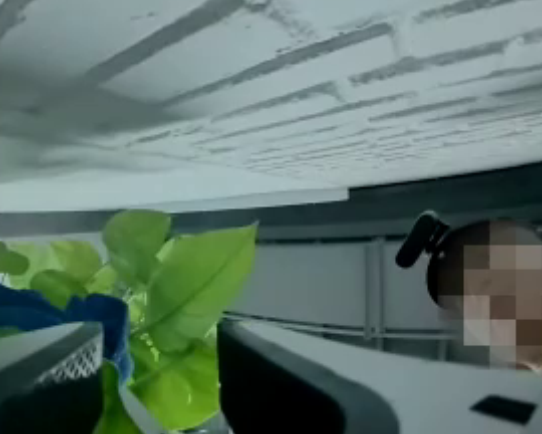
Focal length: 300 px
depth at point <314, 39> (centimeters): 15.6
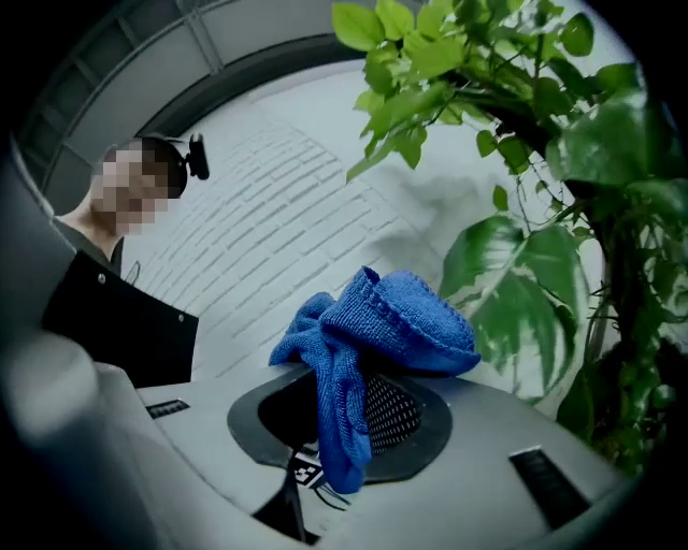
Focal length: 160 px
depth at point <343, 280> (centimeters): 43.2
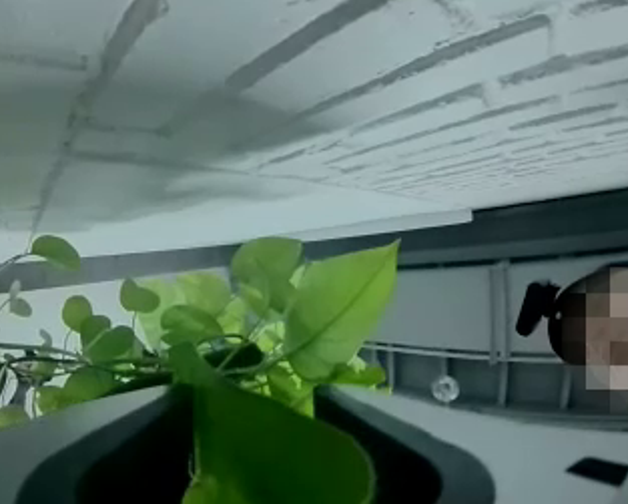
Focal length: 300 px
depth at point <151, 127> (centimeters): 18.3
